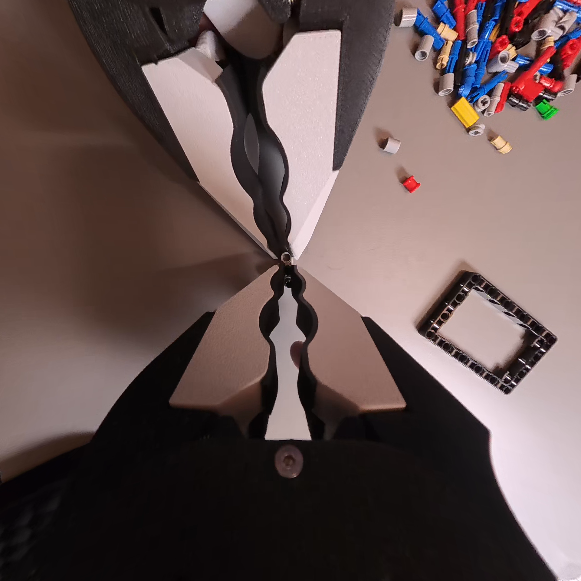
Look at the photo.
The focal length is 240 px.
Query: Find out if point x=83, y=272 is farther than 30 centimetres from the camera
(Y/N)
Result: N
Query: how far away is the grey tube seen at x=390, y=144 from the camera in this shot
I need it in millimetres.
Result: 147 millimetres
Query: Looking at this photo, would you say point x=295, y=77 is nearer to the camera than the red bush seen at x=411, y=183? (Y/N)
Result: Y
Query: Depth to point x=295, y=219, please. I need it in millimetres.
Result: 120 millimetres
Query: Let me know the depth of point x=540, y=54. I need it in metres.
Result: 0.141 metres
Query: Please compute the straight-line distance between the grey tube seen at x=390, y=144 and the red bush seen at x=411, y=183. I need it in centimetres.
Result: 2.6 centimetres
